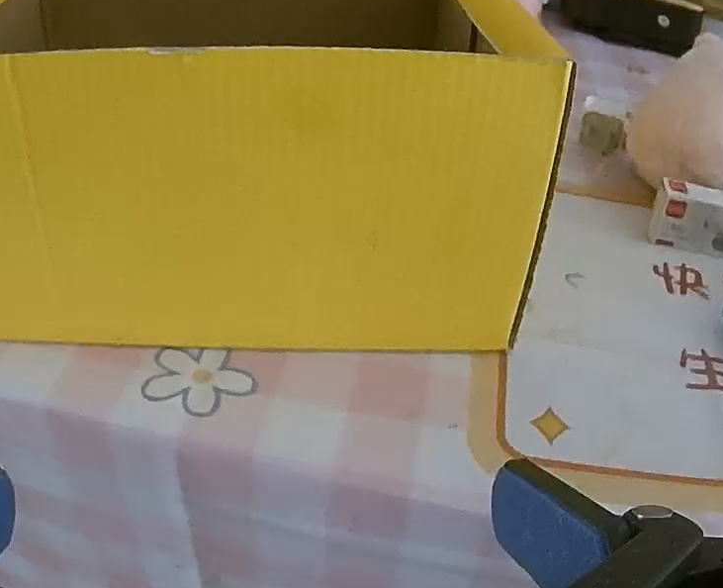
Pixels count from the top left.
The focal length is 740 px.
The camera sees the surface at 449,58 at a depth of 8.1 in.
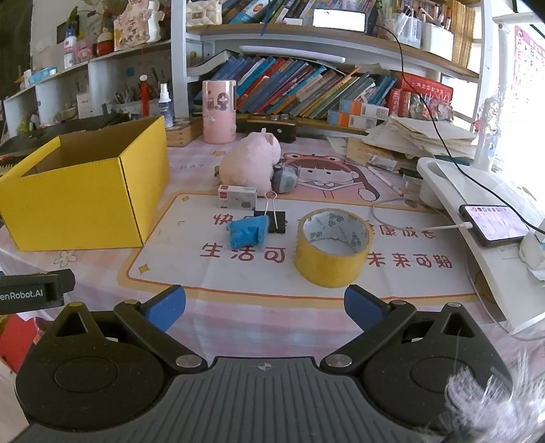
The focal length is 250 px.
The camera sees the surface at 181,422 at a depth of 1.4 in.
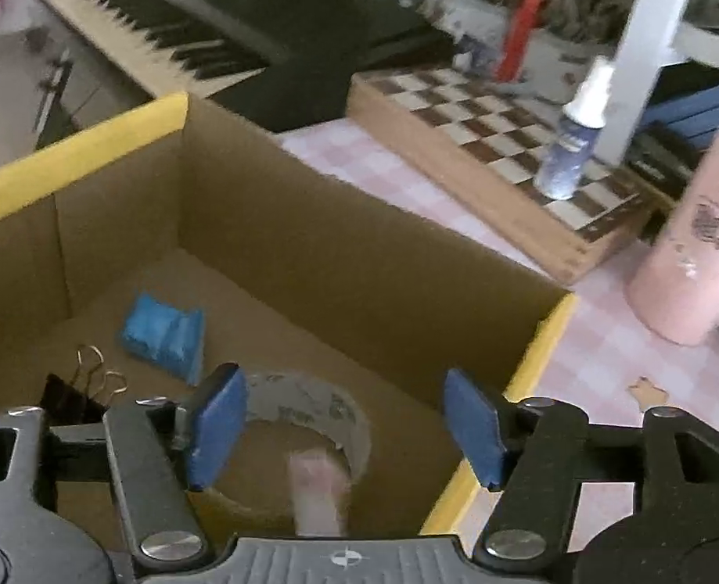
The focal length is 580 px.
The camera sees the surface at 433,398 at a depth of 12.8 in.
